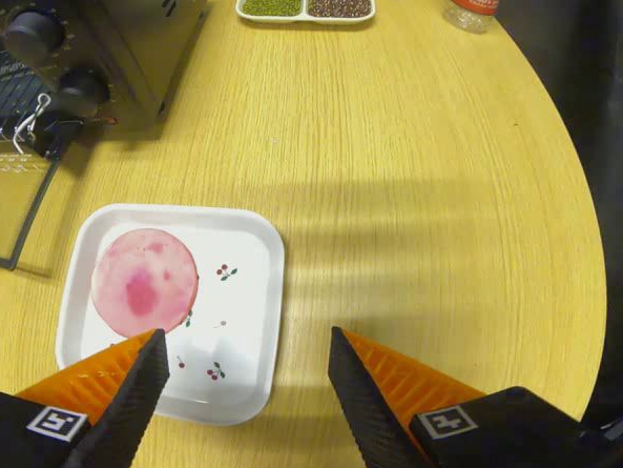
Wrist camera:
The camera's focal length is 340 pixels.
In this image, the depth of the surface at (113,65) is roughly 164 mm.
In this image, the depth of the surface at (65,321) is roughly 195 mm.
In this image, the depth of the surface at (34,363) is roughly 192 mm.
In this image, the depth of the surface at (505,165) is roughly 245 mm.
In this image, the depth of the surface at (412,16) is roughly 315 mm.
